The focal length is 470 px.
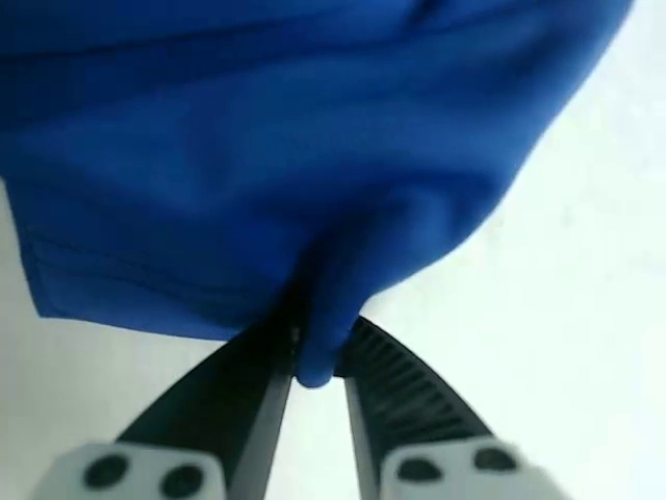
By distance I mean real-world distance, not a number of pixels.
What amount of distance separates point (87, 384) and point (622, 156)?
146 mm

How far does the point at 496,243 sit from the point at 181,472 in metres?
0.082

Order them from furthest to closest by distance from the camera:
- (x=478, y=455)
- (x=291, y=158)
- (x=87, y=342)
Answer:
(x=87, y=342)
(x=291, y=158)
(x=478, y=455)

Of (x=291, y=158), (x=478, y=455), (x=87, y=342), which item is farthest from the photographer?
(x=87, y=342)

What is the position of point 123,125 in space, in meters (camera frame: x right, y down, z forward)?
(-0.046, -0.026, 0.098)

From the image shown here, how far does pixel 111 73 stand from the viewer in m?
0.097

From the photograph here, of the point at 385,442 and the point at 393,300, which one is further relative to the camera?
the point at 393,300

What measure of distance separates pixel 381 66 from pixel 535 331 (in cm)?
7.6

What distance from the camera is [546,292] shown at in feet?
0.384

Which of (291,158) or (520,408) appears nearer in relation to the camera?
(291,158)

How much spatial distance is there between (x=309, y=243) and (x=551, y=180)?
5.8 cm

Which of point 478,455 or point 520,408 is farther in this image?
point 520,408

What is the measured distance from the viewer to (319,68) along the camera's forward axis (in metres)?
0.096

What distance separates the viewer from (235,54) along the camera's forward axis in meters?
0.096

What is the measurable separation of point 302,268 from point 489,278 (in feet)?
0.153

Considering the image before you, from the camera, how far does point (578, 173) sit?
0.348 feet

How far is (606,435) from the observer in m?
0.134

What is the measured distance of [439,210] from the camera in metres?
0.108

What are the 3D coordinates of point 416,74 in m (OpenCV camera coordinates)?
(0.015, -0.037, 0.098)

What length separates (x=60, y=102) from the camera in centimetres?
9.7

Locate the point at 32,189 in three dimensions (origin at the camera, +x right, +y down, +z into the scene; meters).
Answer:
(-0.069, -0.014, 0.104)

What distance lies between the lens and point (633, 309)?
11.9 cm
